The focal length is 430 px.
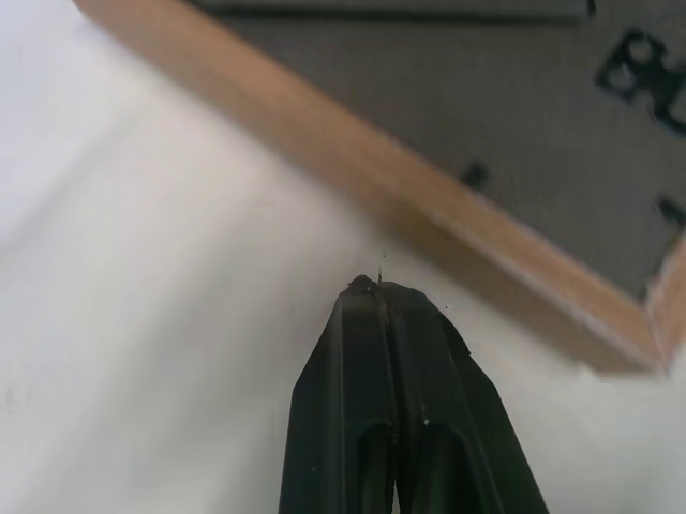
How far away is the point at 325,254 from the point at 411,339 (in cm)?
4.2

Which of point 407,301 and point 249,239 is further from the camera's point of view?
point 249,239

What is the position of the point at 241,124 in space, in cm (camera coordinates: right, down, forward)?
(-2.5, -3.4, 10.5)

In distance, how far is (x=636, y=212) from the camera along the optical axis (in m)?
0.09

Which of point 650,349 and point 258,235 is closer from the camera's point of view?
point 650,349

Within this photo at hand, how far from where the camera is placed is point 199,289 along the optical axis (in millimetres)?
108

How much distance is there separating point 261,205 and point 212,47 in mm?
39

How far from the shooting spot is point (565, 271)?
3.23 inches

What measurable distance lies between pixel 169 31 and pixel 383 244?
71 millimetres

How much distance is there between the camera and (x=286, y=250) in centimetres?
10.8

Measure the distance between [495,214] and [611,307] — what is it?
2.8cm

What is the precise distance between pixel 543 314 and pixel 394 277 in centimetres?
3.3

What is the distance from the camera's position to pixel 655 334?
0.08 meters

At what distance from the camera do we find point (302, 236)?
10.7 centimetres

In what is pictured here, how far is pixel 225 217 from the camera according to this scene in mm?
112

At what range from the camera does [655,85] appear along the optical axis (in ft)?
0.33

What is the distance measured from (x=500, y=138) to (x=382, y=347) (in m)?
0.06

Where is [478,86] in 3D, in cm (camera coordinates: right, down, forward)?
(3.2, -4.1, 10.0)

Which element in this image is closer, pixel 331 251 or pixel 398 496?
pixel 398 496

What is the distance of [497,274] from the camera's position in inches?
3.36

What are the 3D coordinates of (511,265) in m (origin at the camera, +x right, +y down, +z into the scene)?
(0.033, 0.001, 0.082)
